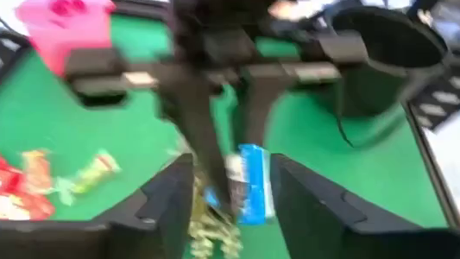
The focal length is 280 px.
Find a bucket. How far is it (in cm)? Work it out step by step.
Pixel: (406, 47)
Edges: (376, 115), (392, 10)
Size in pixels = √((392 - 376)² + (115 - 10)²) = 106 px
Real size ≈ 18.2 cm
Distance from the camera = focal length × real size / size in pixels = 280 × 18.2 / 106 = 48.1 cm
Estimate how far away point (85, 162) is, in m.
0.397
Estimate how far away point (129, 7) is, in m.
0.634
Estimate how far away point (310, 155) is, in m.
0.429
